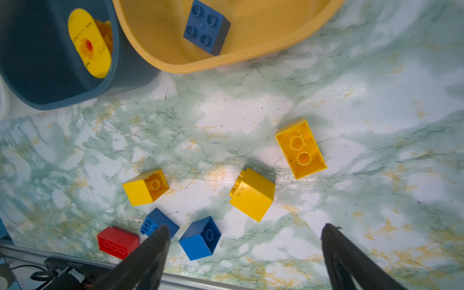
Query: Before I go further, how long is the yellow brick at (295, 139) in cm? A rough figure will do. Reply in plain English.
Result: Lengthwise, the yellow brick at (295, 139) comes in at around 5 cm.
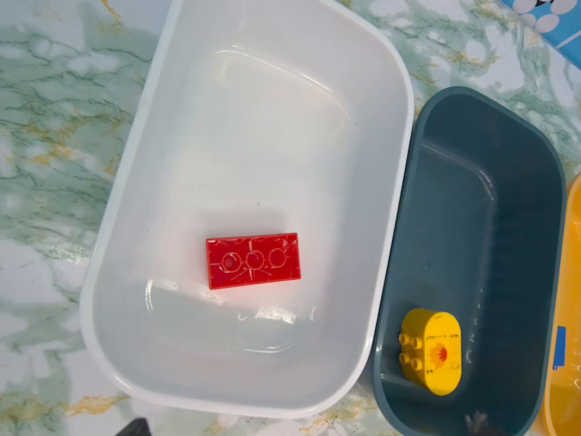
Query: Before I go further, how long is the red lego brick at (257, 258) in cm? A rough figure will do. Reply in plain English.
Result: Lengthwise, the red lego brick at (257, 258) comes in at around 6 cm.
